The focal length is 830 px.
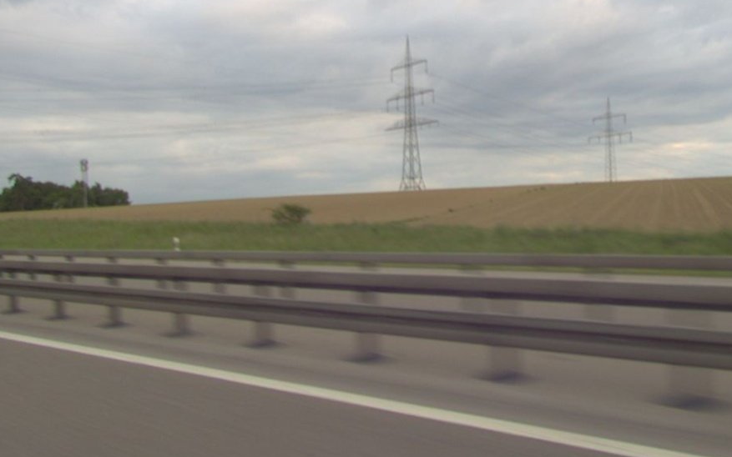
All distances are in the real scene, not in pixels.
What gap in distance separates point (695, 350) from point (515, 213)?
73.1m

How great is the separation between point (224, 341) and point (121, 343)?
1535 millimetres

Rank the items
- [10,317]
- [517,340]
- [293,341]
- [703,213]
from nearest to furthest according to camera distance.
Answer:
[517,340] < [293,341] < [10,317] < [703,213]

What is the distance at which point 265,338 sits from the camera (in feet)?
38.9

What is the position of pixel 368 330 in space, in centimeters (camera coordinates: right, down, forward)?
(4, 108, 913)

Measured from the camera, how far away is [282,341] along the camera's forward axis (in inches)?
456

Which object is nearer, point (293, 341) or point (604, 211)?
point (293, 341)

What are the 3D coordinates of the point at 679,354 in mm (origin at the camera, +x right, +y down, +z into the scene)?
(2525, 982, 6514)

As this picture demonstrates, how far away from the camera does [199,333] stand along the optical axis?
498 inches

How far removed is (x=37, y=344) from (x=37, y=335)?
1.54 metres

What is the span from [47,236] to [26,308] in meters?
53.7

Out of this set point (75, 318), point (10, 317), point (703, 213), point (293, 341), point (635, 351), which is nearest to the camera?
point (635, 351)

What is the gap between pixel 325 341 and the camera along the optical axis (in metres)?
11.3

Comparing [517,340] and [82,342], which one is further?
[82,342]

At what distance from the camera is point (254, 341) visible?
1171cm

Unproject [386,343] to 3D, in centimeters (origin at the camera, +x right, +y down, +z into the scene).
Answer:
(29, 146, 1095)

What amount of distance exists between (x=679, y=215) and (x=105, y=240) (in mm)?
44718

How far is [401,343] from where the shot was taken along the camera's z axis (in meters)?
10.8

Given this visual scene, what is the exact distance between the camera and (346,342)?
11.2m

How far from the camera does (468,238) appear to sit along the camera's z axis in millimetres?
37683

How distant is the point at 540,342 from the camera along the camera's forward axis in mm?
7526

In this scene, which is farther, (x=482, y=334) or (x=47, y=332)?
(x=47, y=332)

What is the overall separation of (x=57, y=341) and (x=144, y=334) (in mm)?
1186
